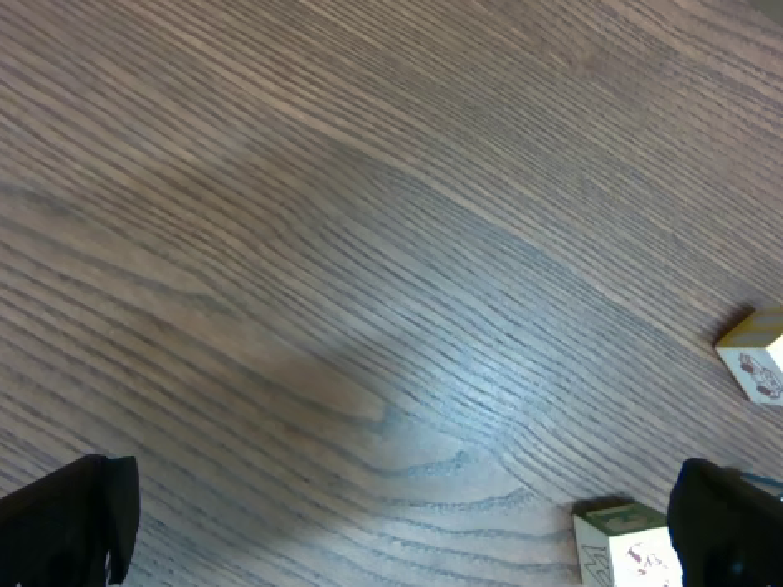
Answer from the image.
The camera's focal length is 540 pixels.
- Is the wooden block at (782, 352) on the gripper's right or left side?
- right
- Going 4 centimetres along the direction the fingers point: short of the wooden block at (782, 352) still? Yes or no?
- yes
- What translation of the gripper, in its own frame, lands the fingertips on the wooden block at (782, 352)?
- right by 15.8 centimetres, down by 4.0 centimetres and forward by 11.0 centimetres
